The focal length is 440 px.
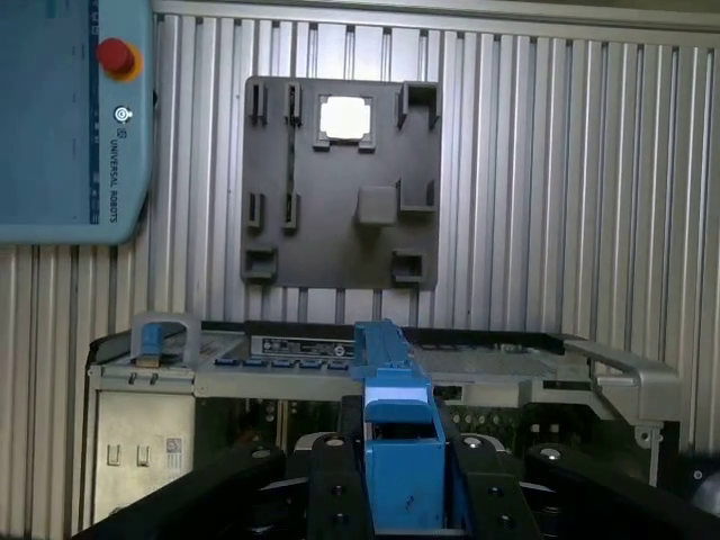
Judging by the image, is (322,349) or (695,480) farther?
(695,480)

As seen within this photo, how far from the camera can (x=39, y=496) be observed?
0.47 m

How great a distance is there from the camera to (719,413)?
484 mm

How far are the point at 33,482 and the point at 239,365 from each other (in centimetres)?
34.1

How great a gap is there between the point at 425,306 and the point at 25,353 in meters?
0.43

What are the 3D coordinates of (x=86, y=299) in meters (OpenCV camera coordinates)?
(-0.288, 0.026, 0.462)

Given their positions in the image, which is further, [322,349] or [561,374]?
[322,349]

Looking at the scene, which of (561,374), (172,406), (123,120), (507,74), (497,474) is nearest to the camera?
(497,474)

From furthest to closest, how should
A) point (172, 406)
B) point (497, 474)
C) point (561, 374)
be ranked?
point (561, 374) → point (172, 406) → point (497, 474)

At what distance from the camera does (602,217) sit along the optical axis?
1.572ft

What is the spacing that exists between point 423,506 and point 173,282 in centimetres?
41.1

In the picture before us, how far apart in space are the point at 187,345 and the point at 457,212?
30.0cm

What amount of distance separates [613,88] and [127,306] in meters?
0.57

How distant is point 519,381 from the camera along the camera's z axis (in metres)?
0.31

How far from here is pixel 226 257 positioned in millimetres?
464

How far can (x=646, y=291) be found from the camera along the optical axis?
483 mm

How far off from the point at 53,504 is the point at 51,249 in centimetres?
27.4

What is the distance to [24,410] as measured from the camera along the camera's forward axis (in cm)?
46.6

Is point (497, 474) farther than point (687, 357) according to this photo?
No

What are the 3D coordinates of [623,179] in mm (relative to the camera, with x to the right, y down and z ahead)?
(289, -105, 480)

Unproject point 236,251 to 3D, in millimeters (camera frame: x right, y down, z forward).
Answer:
(-127, -25, 461)

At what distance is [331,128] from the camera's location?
44.5cm

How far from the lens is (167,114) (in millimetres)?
457
